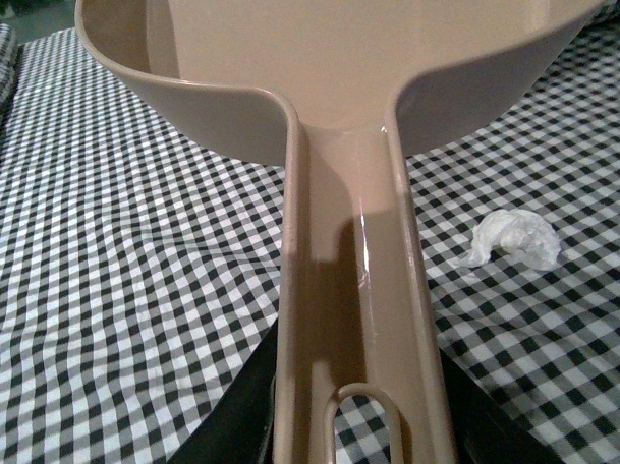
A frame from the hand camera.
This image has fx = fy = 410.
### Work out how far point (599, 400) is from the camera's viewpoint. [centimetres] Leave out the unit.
26.1

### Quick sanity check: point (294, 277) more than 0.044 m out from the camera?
yes

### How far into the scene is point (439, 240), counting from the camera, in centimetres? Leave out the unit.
38.4

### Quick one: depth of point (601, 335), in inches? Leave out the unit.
11.4

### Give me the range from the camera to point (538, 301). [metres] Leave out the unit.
0.320

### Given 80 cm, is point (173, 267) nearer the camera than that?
yes

